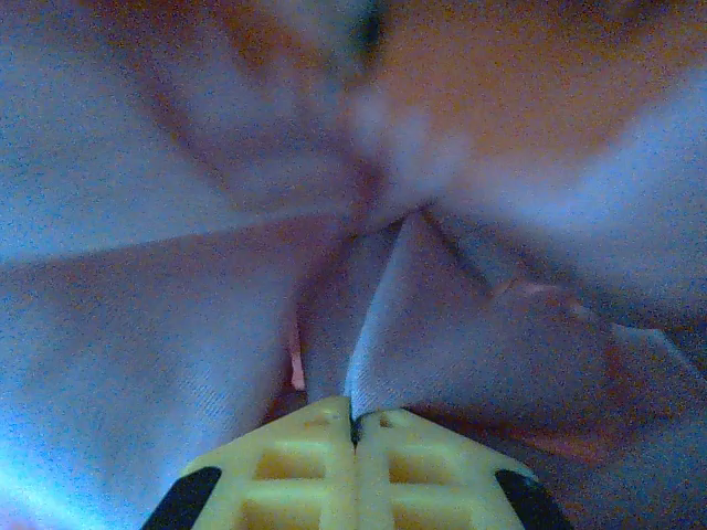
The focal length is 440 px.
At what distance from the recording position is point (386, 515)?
2.10 inches

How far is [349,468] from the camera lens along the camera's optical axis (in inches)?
2.48

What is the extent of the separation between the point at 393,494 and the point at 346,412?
2.6 cm

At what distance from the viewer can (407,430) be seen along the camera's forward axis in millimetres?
75

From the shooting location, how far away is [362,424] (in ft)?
0.26

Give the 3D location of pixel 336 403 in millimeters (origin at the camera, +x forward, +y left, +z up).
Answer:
(85, 3, -27)

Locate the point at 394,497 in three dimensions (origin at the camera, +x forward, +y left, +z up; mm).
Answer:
(57, -6, -31)

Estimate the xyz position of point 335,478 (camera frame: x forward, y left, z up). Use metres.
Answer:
(0.060, 0.002, -0.030)

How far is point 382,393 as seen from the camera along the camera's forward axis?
84mm

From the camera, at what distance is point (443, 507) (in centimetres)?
5.8

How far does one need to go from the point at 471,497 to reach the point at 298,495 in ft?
0.07

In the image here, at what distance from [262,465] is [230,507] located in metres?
0.01

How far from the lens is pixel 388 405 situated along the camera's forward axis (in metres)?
0.08

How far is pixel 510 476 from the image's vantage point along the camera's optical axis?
61mm

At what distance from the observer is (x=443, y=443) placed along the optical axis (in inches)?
2.78
